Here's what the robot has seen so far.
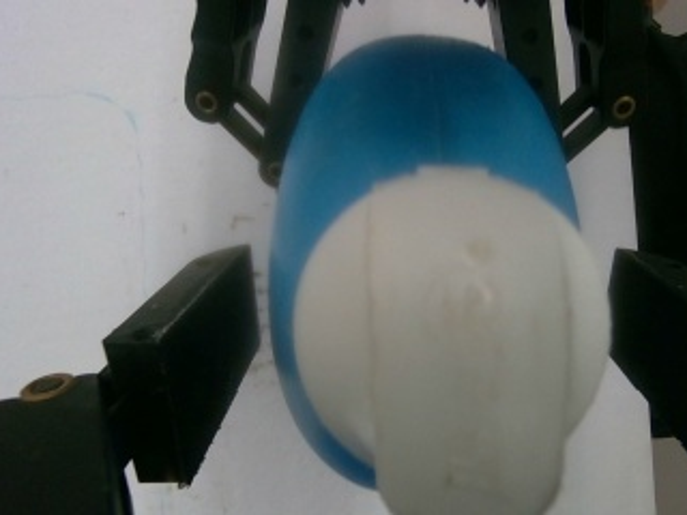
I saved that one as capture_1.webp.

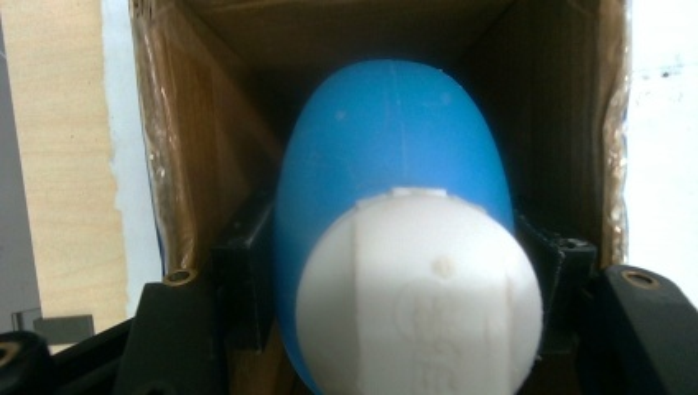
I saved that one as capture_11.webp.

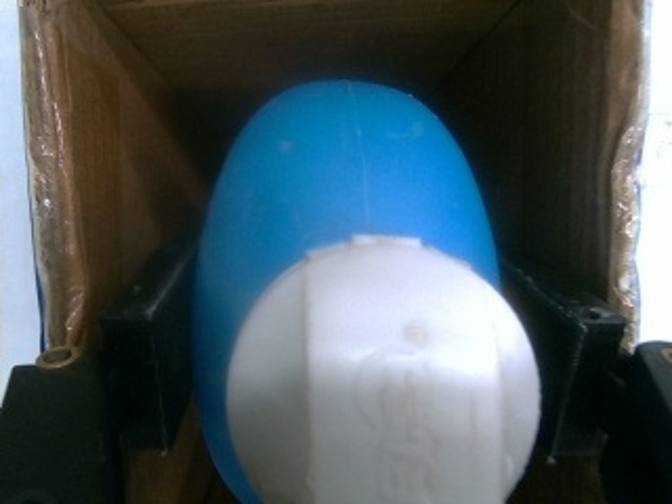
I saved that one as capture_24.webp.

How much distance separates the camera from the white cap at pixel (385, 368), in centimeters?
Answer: 5.6 centimeters.
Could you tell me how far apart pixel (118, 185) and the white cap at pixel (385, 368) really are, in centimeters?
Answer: 6.9 centimeters.
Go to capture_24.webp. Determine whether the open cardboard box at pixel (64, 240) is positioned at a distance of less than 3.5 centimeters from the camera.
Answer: No.
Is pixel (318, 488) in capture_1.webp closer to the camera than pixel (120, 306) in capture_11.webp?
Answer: No.
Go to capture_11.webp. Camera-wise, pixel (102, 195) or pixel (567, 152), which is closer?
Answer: Pixel (567, 152).
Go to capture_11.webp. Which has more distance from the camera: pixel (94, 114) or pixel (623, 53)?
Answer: Pixel (94, 114).
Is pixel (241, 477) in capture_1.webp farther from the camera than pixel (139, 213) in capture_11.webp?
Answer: Yes.
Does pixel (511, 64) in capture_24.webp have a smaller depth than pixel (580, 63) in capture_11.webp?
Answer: No.
